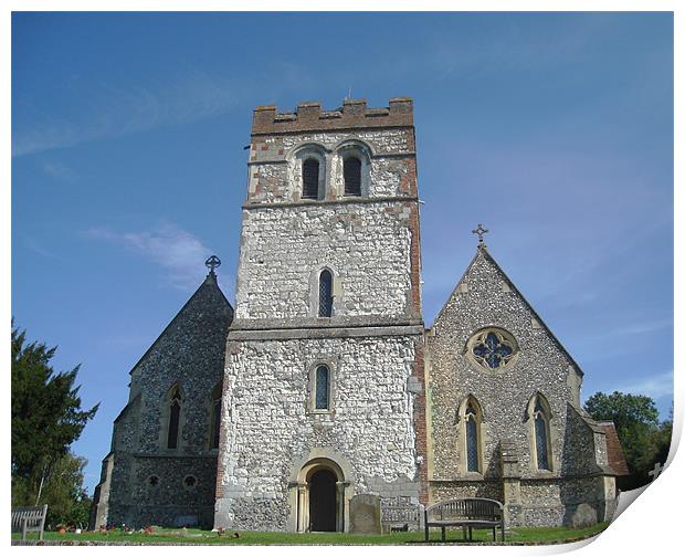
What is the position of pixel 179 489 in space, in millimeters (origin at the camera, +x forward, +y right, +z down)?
(22078, -4994, 6450)

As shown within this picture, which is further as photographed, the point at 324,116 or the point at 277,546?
the point at 324,116

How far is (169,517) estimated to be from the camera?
21.7 metres

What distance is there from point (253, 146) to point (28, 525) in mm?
14113

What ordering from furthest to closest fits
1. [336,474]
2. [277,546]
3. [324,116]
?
1. [324,116]
2. [336,474]
3. [277,546]

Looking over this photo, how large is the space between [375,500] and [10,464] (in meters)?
8.70

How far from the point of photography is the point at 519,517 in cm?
2038

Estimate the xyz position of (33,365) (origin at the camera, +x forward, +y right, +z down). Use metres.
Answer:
(14.46, -6.20, 1.74)

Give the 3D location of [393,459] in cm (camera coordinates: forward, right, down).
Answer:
(1939, 138, 486)

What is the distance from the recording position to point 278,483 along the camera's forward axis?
19.6 meters

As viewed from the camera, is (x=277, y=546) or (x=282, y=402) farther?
(x=282, y=402)

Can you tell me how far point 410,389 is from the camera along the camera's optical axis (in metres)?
20.0

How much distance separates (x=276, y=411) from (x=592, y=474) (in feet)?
30.0

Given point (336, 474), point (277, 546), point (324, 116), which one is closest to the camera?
point (277, 546)

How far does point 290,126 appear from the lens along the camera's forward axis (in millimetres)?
24047

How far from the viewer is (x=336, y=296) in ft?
70.3

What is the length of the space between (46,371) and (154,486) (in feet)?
28.3

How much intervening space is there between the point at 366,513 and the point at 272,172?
36.8ft

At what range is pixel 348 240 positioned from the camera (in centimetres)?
2220

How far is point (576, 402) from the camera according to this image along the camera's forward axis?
2200 cm

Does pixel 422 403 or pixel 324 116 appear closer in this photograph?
pixel 422 403

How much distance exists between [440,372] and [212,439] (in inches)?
295

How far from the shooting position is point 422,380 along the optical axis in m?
20.1
